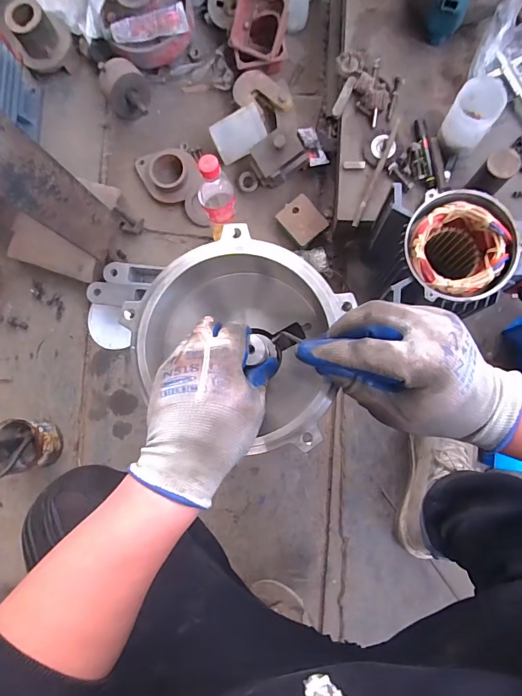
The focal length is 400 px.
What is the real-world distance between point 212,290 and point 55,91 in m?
0.826

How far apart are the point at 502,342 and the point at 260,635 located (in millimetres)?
661

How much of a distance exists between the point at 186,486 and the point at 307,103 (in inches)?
34.60

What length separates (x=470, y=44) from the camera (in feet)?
2.583

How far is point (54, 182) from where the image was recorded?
671 millimetres

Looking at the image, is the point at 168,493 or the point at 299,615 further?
the point at 299,615

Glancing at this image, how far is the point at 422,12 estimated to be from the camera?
2.540ft

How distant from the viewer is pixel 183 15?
830 millimetres

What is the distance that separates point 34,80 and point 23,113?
80 mm

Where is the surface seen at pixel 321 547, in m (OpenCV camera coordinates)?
(0.121, 0.403, 0.763)

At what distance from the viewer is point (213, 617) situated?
0.420 meters

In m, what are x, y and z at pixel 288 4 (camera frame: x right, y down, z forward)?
(0.054, -0.655, 0.823)

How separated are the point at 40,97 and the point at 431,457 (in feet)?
3.683

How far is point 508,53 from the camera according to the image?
2.511ft

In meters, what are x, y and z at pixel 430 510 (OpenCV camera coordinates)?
(0.257, 0.250, 0.580)

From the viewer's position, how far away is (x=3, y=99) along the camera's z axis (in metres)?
0.871

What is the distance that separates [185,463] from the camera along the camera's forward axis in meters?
0.285

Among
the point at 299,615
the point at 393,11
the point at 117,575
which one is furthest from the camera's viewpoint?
the point at 393,11

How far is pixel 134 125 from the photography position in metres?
0.923

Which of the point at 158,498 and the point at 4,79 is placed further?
the point at 4,79

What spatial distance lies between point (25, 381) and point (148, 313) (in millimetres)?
643

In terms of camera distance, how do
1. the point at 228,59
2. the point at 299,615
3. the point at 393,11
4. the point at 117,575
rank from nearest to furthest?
the point at 117,575 < the point at 299,615 < the point at 393,11 < the point at 228,59
